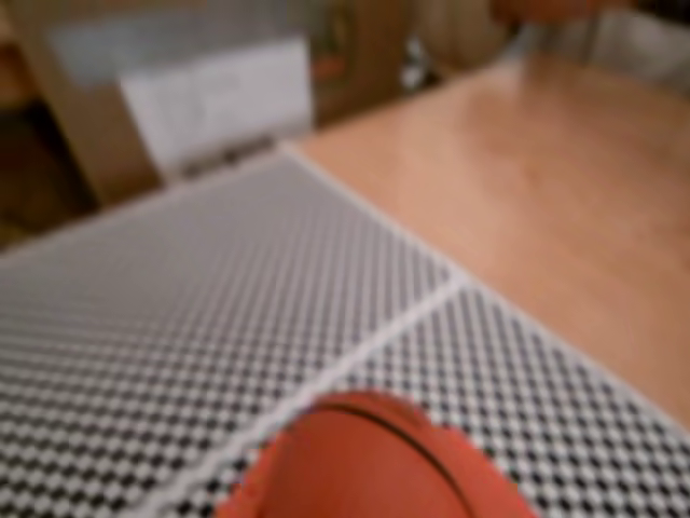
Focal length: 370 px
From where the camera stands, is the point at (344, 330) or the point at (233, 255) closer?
point at (344, 330)
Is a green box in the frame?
Nope
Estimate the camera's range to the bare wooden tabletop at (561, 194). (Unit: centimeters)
31.2
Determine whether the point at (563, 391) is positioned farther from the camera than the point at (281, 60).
Nope
